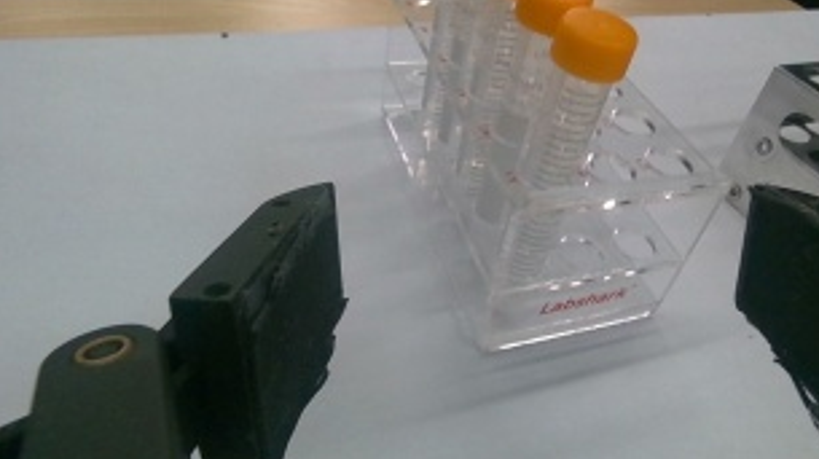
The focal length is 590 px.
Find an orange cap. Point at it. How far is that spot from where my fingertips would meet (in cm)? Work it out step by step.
Where the fingertips would meet: pixel (531, 222), depth ≈ 11.2 cm
Orange cap: pixel (597, 38), depth ≈ 14.4 cm
Forward = object depth − fingertip depth = 14.4 − 11.2 = 3.2 cm
Right of the fingertips ≈ 1.9 cm
Down from the fingertips ≈ -4.5 cm
Straight-line distance = √(forward² + right² + down²) = √(3.2² + 1.9² + (-4.5)²) = 5.8 cm
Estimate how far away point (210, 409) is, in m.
0.07
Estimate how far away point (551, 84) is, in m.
0.16
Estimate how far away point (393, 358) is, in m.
0.21
